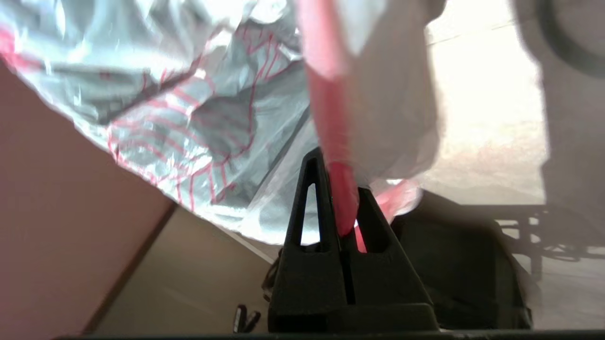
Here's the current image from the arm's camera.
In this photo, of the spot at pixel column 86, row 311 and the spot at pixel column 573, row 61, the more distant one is the spot at pixel column 86, row 311.
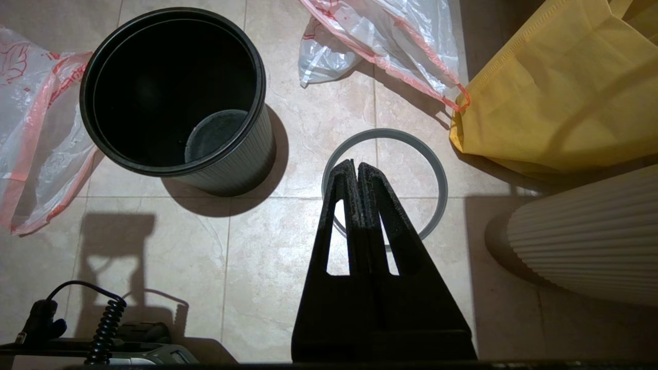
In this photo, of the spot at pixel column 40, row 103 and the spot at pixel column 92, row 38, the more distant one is the spot at pixel column 92, row 38.
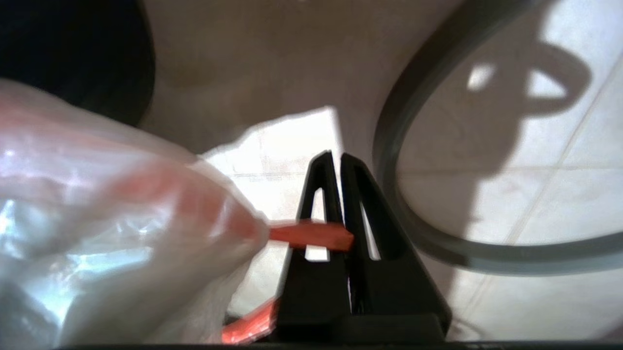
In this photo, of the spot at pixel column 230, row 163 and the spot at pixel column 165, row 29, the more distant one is the spot at pixel column 230, row 163.
